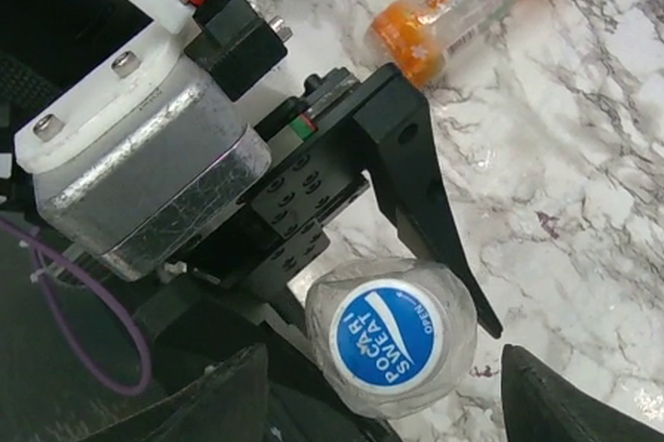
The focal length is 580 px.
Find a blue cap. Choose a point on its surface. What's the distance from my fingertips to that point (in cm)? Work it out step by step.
Where the fingertips would meet: pixel (381, 359), depth ≈ 14.9 cm
Blue cap: pixel (386, 338), depth ≈ 14.5 cm
Forward = object depth - fingertip depth = 14.5 - 14.9 = -0.4 cm
Right of the fingertips ≈ 0.1 cm
Down from the fingertips ≈ -0.6 cm
Straight-line distance = √(forward² + right² + down²) = √((-0.4)² + 0.1² + (-0.6)²) = 0.7 cm
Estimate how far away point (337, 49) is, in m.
0.523
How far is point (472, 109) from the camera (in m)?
0.500
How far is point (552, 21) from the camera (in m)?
0.492
